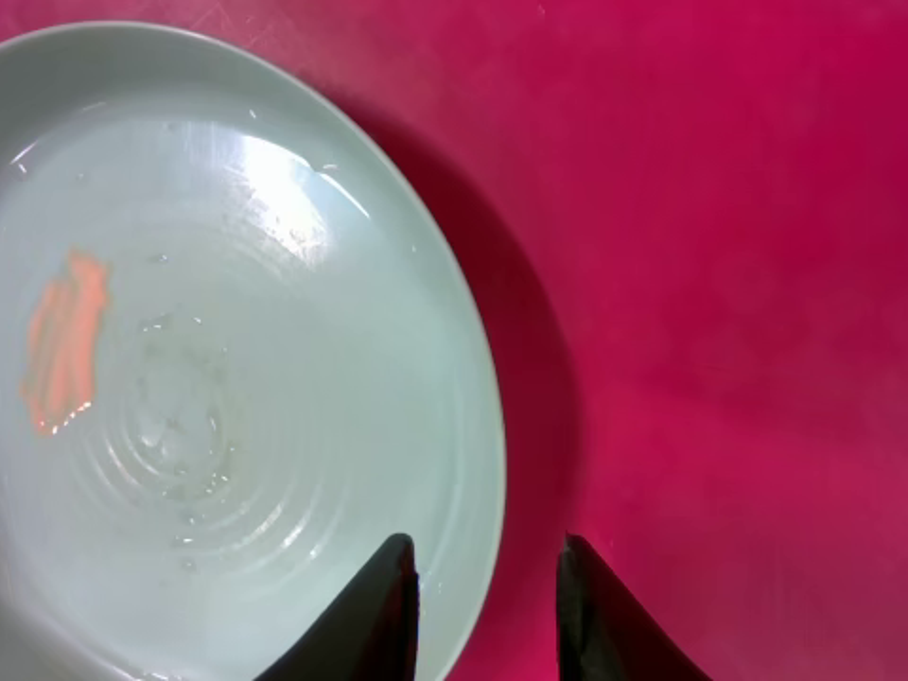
Relative to the aqua plate seen at (173, 341), is steering to the right a move toward or away from it?
=> Away from
Which border of the image, left or right, is nearer to the red tray seen at (833, 284)?
=> Right
